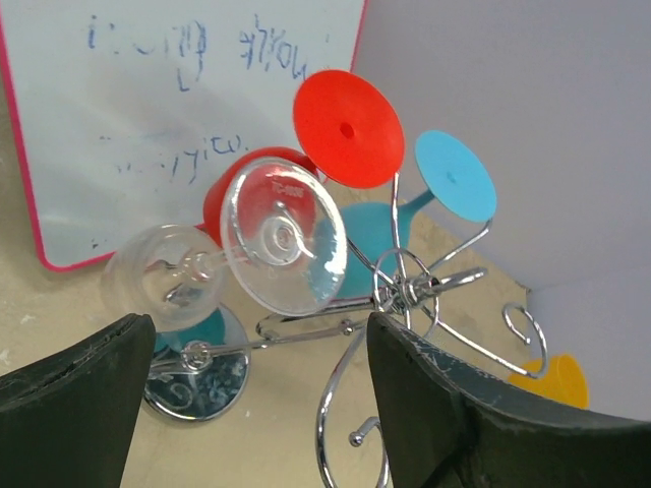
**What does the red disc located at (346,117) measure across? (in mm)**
72 mm

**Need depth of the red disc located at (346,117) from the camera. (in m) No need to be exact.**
0.25 m

